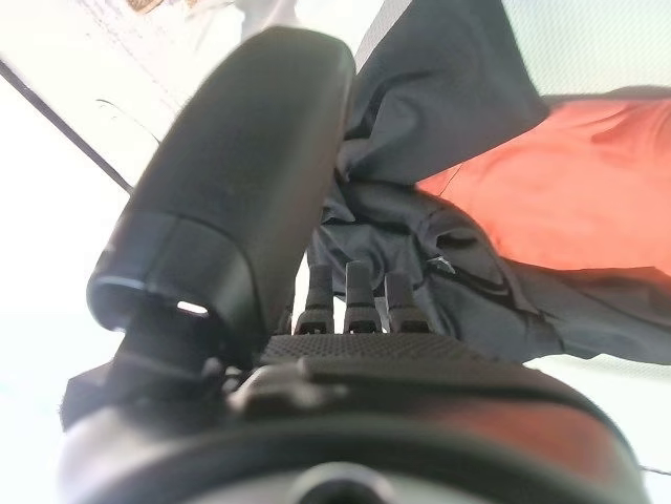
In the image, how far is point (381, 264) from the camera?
366 mm

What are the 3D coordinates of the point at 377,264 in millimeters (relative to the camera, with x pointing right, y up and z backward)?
(78, -15, -367)

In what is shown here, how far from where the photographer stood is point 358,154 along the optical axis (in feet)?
1.116

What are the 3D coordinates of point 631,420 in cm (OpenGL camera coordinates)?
(45.8, -24.1, -44.4)

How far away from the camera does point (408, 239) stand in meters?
0.342

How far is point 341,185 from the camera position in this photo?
1.213 feet

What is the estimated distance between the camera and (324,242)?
1.291 ft

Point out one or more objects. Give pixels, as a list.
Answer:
- black cloth (440, 84)

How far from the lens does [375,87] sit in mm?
294

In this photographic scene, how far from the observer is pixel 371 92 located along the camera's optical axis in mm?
300

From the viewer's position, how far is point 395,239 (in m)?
0.347
